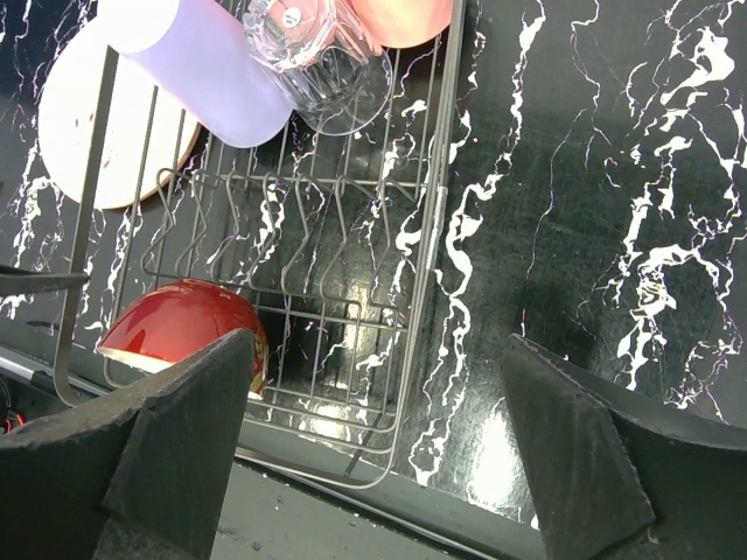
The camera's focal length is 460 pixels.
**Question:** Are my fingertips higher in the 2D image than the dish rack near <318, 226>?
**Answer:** no

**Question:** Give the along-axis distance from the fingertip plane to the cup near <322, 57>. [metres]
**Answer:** 0.213 metres

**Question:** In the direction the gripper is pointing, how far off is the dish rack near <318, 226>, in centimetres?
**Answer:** 20.8 centimetres

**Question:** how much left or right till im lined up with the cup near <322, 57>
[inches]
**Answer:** 1.3 inches to the left

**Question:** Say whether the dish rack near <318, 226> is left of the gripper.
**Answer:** yes

